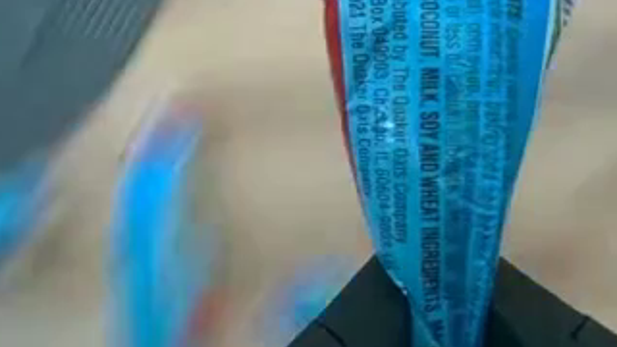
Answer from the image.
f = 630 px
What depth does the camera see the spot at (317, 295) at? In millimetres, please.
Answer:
278
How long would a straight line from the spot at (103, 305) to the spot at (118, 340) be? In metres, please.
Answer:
0.017
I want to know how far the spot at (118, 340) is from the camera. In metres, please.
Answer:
0.294
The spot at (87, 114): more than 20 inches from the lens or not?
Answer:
No.
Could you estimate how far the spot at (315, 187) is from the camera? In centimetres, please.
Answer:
28.3
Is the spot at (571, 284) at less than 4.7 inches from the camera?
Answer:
No.
